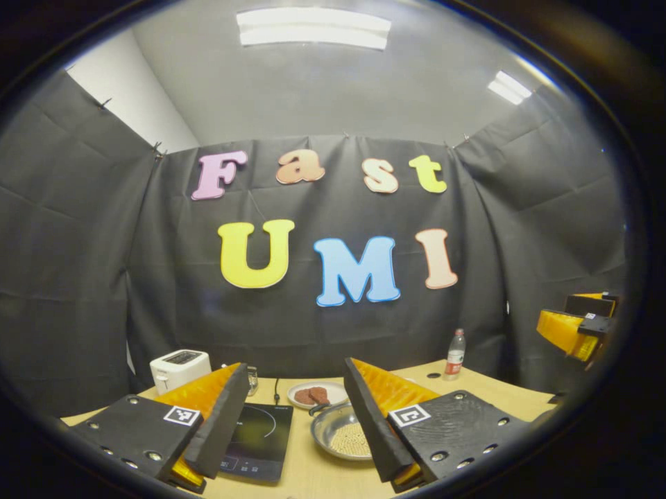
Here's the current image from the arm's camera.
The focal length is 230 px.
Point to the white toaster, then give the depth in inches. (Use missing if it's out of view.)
x=180, y=368, 17.7 inches
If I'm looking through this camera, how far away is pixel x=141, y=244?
33.1 inches
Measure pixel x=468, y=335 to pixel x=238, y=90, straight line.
129.4 inches
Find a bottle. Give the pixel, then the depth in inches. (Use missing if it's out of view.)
x=455, y=354, 24.8 inches
